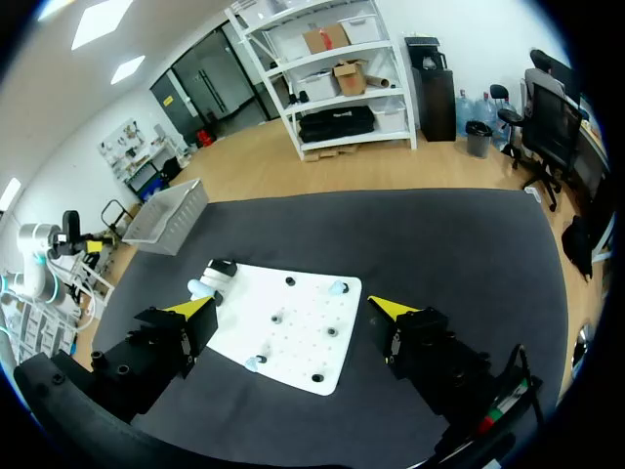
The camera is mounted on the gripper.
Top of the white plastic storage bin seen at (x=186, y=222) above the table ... 0.082 m
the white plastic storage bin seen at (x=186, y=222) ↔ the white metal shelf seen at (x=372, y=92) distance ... 1.551 m
